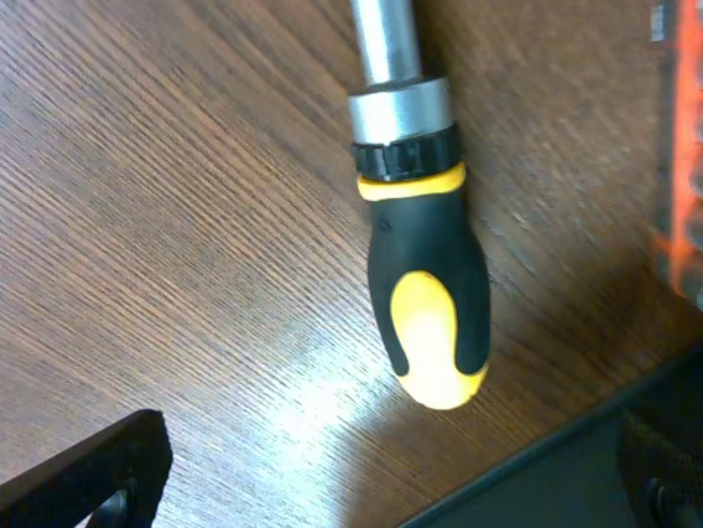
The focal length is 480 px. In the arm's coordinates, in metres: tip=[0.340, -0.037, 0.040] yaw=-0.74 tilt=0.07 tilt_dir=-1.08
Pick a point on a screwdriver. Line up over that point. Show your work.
Screwdriver: pixel (429, 285)
Where the gripper would land: (385, 350)
Gap right in the image ≈ 0.010 m
Gap up in the image ≈ 0.020 m
Image right, in the arm's axes = (cos(yaw), sin(yaw)) = (cos(-0.74), sin(-0.74)) = (0.738, -0.674)
Image up, in the arm's axes = (-sin(yaw), cos(yaw)) = (0.674, 0.738)
Move = gap right · image right + gap up · image up = 0.010 · (0.738, -0.674) + 0.020 · (0.674, 0.738) = (0.021, 0.008) m
Goal = tip + move = (0.340, -0.037) + (0.021, 0.008) = (0.361, -0.029) m
Length of the move = √(0.021² + 0.008²) = 0.022 m
Lined up before moving (within 0.02 m)? 0.022 ≥ 0.02, so no
